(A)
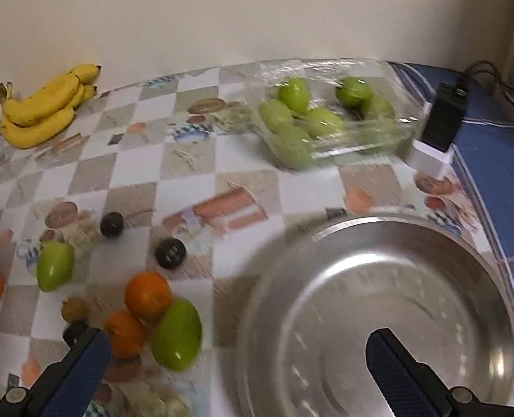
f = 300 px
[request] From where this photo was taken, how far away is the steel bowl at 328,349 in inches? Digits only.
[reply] 8.3
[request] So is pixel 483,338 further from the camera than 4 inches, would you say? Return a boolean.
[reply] true
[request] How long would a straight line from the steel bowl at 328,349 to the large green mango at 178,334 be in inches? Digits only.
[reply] 4.6
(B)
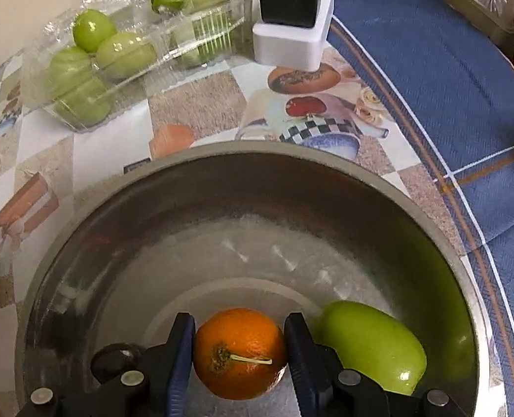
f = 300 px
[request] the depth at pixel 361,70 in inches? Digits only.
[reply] 8.0
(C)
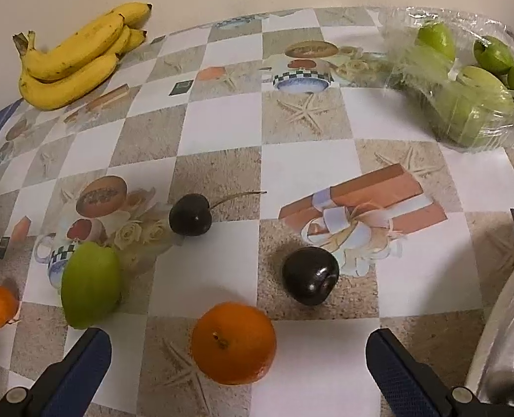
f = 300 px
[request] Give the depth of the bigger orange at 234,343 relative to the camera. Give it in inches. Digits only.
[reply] 4.6
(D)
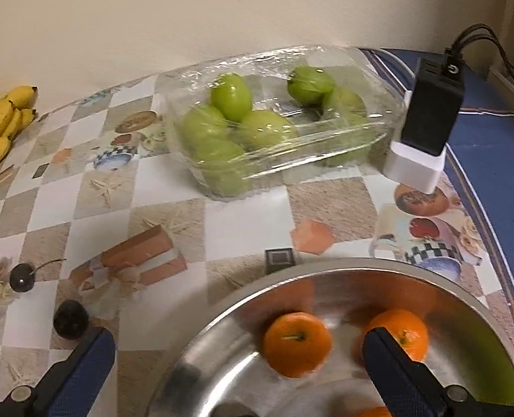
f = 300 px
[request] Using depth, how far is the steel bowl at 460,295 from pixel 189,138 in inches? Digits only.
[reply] 8.9
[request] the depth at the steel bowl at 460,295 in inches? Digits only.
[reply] 5.7
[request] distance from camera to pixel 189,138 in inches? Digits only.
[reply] 9.5
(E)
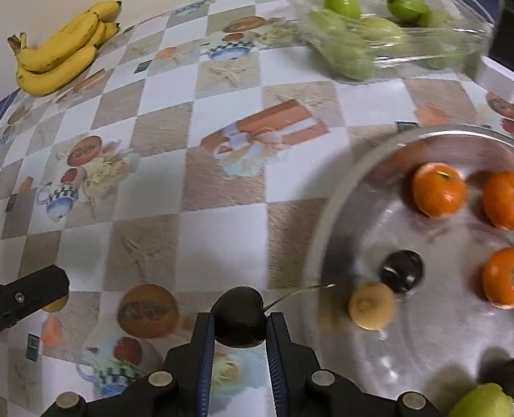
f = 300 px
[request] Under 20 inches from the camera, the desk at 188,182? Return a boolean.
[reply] true
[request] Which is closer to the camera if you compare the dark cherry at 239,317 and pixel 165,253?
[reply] dark cherry at 239,317
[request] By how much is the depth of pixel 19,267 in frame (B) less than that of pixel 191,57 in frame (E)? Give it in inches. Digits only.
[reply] 6.0
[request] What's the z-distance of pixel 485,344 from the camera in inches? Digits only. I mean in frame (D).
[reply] 5.1
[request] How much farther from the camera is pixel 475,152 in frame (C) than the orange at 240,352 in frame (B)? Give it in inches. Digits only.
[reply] 3.4
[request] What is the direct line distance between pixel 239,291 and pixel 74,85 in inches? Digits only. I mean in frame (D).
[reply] 17.0
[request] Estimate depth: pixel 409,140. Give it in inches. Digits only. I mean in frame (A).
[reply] 12.1
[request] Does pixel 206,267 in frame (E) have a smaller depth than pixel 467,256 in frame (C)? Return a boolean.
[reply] false
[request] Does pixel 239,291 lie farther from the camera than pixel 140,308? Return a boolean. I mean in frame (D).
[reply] false
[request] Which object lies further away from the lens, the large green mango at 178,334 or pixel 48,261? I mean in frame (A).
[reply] pixel 48,261
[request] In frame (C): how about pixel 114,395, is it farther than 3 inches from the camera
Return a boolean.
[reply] true
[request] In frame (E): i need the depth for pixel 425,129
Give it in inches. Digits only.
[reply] 6.9
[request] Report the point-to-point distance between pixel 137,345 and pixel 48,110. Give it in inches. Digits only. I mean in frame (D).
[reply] 17.4
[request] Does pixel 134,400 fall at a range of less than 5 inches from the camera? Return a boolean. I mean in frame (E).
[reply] true
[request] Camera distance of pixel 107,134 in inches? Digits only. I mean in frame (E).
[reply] 11.6
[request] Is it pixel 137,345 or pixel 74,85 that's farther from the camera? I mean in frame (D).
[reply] pixel 74,85
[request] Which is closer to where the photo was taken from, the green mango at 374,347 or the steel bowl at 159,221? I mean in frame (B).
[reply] green mango
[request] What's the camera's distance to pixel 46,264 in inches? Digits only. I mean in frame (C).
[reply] 7.9
